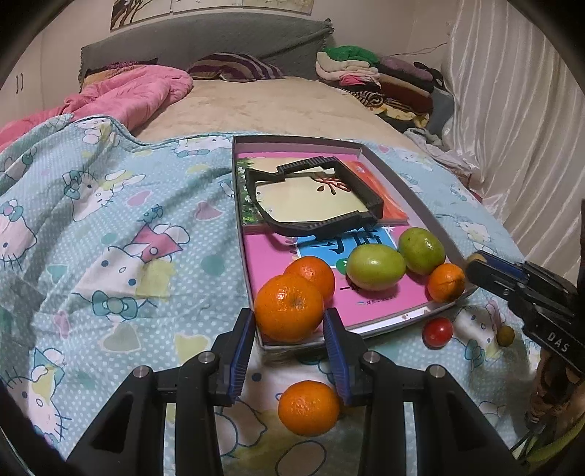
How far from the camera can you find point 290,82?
1.047m

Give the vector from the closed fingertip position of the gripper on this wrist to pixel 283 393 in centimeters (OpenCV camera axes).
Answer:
(-0.4, 5.0, -1.1)

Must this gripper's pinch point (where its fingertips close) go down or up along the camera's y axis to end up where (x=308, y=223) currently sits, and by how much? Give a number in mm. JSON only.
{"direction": "up", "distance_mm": 66}

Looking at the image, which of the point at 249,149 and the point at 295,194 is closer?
the point at 295,194

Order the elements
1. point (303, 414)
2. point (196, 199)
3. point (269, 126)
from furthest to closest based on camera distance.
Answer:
point (269, 126) > point (196, 199) > point (303, 414)

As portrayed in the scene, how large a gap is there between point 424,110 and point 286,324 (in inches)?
76.70

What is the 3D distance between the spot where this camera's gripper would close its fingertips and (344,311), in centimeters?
6.2

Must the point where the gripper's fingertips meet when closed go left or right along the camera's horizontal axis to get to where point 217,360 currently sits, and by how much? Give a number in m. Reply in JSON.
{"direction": "left", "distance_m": 0.028}

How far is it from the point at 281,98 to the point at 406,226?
70.4 cm

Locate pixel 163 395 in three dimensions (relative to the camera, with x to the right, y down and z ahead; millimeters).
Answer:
(-48, 52, 62)

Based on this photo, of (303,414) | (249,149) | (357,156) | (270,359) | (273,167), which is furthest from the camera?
(357,156)

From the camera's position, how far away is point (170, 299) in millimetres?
151

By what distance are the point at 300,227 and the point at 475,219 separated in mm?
378

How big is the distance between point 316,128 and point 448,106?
1597mm

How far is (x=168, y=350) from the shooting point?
0.130 m

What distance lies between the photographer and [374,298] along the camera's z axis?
0.608ft

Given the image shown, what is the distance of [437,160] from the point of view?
1.076 meters

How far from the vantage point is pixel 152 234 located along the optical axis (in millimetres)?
175

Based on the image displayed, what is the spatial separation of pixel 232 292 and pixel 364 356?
0.115 meters

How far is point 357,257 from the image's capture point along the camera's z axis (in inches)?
6.88

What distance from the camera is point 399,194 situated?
28.8cm

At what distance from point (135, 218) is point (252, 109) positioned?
0.512m

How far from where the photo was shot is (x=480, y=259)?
12.7cm

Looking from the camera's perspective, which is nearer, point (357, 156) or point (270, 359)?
point (270, 359)

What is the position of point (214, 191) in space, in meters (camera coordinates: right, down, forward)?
(-0.088, -0.075, 0.242)

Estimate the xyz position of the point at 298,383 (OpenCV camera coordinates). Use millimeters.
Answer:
(5, 80, 126)
